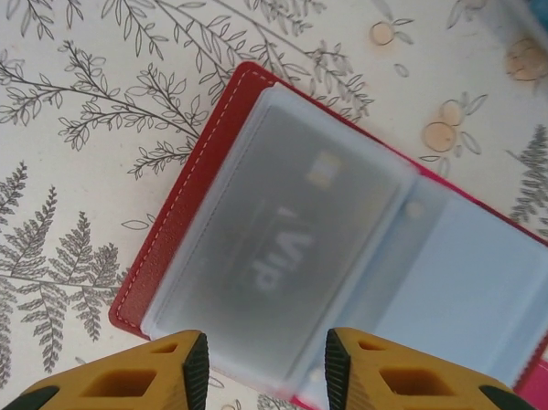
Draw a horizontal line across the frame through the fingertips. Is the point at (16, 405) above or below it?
In the frame, the point at (16, 405) is below the fingertips.

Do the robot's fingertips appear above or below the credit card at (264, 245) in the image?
The robot's fingertips appear below the credit card at (264, 245) in the image.

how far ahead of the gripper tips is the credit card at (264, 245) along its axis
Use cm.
It's 4.2 centimeters.

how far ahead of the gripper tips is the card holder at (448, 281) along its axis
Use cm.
It's 4.5 centimeters.

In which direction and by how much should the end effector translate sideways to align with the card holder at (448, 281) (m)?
0.071 meters to the right or so.

